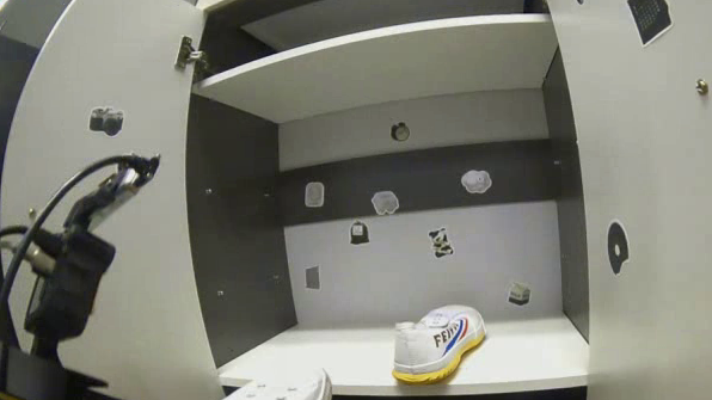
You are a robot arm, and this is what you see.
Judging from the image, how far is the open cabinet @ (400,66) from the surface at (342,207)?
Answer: Between the open cabinet @ (400,66) and the surface at (342,207), the distance is 30.1 centimeters.
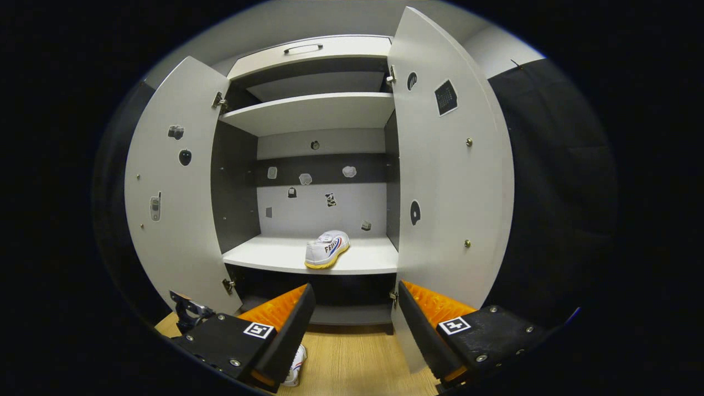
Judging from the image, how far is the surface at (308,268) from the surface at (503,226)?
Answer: Between the surface at (308,268) and the surface at (503,226), the distance is 39.1 centimeters.
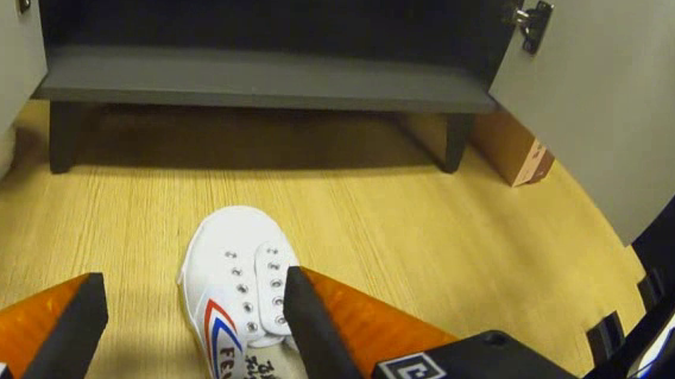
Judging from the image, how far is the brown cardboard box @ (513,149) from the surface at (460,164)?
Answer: Between the brown cardboard box @ (513,149) and the surface at (460,164), the distance is 8.8 centimeters.
